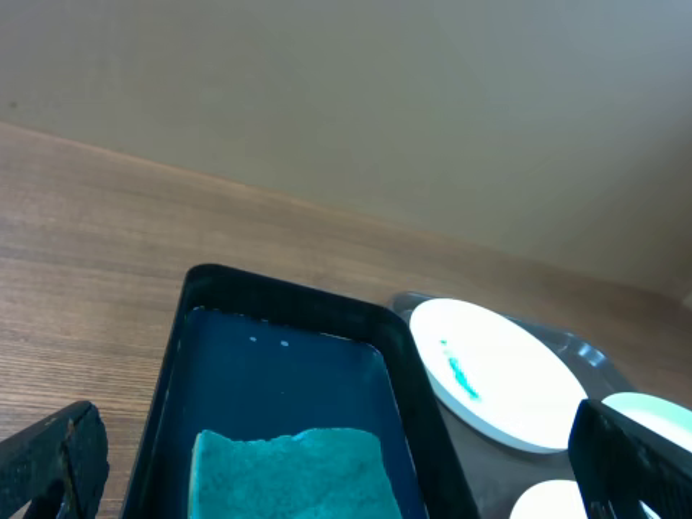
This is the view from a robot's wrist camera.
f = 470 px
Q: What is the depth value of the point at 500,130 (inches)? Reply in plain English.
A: Relative to the camera, the point at 500,130 sits at a depth of 25.7 in.
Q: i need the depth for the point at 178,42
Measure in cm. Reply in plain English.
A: The depth of the point at 178,42 is 49.9 cm.
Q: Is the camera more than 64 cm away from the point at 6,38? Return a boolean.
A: false
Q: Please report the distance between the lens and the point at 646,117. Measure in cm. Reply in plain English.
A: From where the picture was taken, the point at 646,117 is about 69.8 cm away.
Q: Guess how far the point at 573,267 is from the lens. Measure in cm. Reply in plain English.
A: The estimated depth of the point at 573,267 from the camera is 84.8 cm.
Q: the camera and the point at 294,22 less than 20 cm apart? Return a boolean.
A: false
